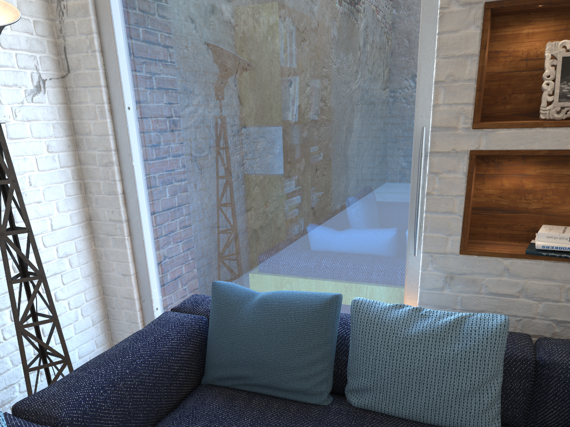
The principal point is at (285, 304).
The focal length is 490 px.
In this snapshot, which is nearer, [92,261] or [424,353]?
[424,353]

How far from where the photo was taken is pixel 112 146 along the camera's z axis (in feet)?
8.06

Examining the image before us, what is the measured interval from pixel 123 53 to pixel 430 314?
191 cm

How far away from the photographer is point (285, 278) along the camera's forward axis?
244cm

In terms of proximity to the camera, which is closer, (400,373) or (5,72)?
(400,373)

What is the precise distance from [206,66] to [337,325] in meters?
1.36

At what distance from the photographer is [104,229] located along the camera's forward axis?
8.71ft

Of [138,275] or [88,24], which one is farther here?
[138,275]

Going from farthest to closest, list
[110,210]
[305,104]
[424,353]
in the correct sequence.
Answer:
[110,210], [305,104], [424,353]

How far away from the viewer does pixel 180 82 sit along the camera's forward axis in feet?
7.51

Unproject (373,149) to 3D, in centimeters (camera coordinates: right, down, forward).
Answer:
(38, -66, 206)

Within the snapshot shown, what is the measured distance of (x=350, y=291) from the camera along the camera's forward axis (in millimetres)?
2326

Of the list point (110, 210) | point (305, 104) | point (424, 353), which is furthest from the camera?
point (110, 210)

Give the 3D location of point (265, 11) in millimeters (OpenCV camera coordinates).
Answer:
(-80, -1225, 2031)

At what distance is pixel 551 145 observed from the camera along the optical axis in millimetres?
1575

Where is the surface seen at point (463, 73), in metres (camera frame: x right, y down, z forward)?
(0.59, -0.76, 1.60)

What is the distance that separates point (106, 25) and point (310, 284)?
1546 mm

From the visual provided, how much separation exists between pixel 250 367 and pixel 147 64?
158 cm

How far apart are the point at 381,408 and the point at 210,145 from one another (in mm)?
1484

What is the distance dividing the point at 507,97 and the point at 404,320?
0.89 metres

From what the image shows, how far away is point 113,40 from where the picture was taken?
2278mm

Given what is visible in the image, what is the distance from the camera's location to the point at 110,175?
2.51m

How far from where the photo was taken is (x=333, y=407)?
1.73 metres
